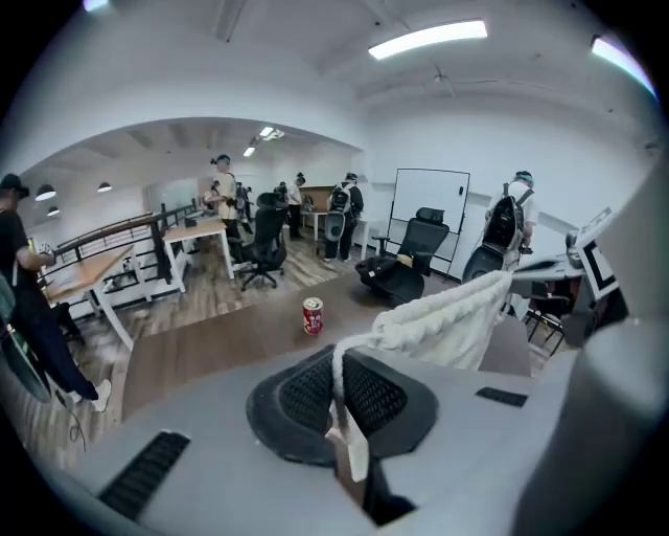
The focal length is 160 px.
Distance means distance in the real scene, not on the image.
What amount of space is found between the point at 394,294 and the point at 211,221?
2777 mm

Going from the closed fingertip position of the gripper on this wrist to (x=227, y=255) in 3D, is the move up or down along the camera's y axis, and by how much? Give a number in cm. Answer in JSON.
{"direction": "up", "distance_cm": 21.0}

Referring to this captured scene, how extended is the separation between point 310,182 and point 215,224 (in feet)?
10.982

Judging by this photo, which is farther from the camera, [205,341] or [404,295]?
[404,295]

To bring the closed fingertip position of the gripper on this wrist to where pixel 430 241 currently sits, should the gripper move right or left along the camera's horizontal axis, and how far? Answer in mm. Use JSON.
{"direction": "right", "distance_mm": 999}

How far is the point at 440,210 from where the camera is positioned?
1450 mm

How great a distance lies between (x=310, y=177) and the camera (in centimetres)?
434.3

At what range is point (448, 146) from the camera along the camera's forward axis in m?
1.742

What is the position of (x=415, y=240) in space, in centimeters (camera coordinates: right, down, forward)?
(90.7, -31.2, 165.8)

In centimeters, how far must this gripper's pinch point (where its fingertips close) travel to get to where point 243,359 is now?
33.8

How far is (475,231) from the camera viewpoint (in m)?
1.885

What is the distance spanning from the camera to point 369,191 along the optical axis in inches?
121.75

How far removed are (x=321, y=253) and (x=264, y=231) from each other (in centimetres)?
157.8

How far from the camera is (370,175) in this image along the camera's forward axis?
2.962 metres

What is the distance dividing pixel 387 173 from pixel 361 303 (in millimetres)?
3031

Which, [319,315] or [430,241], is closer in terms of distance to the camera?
[319,315]

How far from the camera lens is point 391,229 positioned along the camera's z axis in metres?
2.890

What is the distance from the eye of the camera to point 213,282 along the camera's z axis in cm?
185.7

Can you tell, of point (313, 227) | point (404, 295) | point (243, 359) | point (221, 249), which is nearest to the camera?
point (243, 359)

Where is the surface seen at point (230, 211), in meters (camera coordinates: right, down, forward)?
(-1.476, -0.787, 1.912)

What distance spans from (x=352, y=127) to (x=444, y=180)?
192.8cm

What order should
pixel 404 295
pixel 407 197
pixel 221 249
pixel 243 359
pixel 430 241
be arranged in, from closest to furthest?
pixel 243 359 < pixel 404 295 < pixel 430 241 < pixel 407 197 < pixel 221 249

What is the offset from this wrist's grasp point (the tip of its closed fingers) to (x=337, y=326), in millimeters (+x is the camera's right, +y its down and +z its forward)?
(-3, 115, 328)

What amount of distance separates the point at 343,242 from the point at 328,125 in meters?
2.065

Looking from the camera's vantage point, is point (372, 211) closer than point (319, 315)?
No

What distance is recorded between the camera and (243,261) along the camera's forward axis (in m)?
1.735

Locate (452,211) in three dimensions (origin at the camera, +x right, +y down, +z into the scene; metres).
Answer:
(1.727, -0.827, 1.949)
